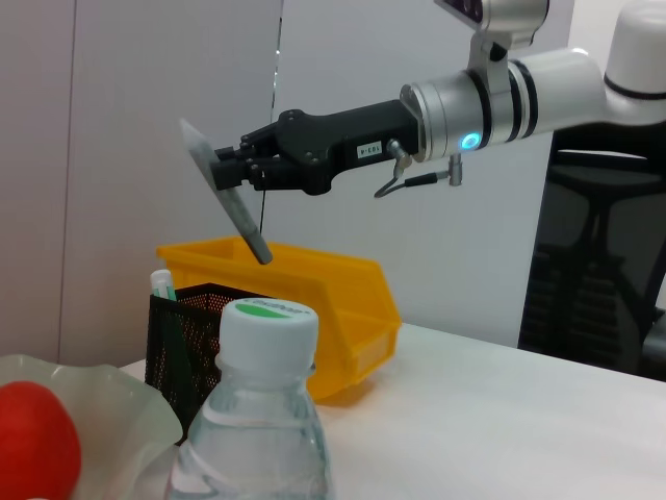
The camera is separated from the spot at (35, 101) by 53.8 cm.
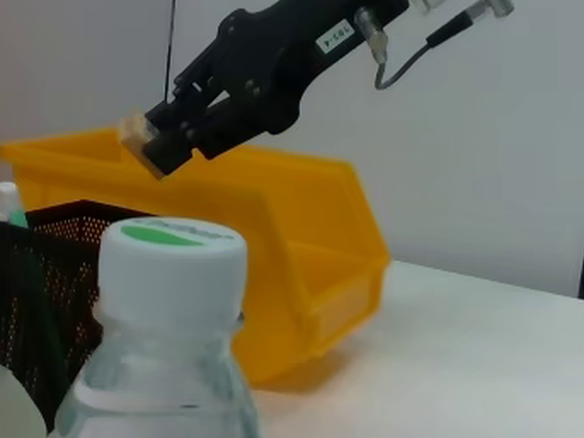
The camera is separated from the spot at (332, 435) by 55.3 cm.
